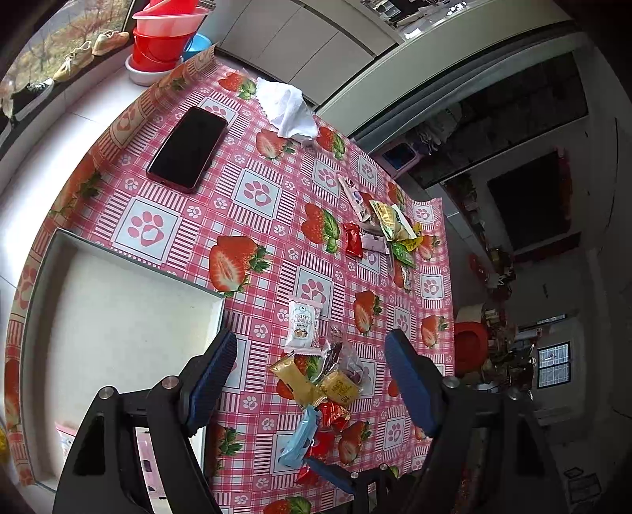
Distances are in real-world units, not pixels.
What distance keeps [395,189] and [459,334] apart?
1.08m

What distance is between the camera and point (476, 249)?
3.00 metres

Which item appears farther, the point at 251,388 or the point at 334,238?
the point at 334,238

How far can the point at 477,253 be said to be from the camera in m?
3.07

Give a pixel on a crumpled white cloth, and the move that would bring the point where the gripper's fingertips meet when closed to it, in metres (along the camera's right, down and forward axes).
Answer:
[286,107], offset (-0.050, -0.345, 0.260)

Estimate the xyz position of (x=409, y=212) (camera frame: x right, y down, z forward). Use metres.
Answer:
(0.300, -0.178, 0.696)

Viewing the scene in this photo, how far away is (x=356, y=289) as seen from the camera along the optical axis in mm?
444

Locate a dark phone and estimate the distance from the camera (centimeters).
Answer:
(186, 150), 28.5 centimeters

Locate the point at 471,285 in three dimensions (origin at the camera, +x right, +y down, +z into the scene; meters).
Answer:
(2.149, 0.208, 2.783)

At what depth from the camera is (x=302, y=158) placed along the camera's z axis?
0.45 meters

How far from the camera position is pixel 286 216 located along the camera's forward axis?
0.38 m

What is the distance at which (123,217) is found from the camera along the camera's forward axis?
22.2 cm

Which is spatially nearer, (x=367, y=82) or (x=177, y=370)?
(x=177, y=370)

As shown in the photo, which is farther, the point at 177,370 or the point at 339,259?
the point at 339,259

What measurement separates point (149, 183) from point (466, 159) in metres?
2.50

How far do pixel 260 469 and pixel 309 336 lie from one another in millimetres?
204

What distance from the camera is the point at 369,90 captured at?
1.22 metres

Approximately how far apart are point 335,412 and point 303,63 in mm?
1795

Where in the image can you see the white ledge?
(91, 99)

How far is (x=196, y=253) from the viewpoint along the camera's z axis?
0.905ft

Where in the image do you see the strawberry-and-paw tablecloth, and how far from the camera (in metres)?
[257,194], 0.359 metres

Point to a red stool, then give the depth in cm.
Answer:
(469, 346), 117.4 cm
